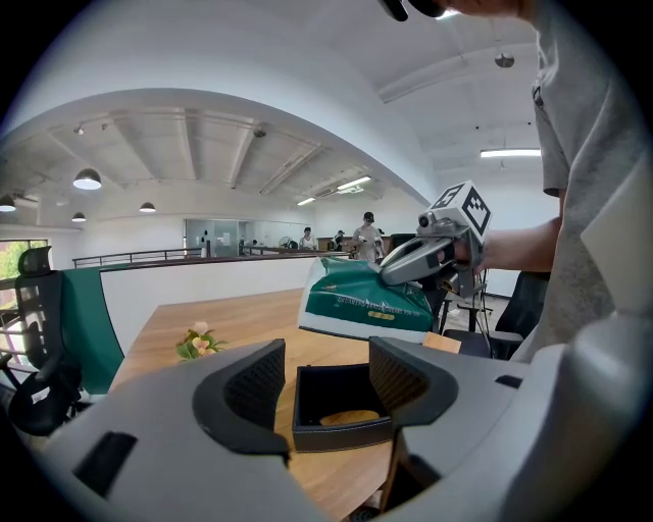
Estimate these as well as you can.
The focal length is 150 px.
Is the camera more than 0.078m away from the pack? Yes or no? yes
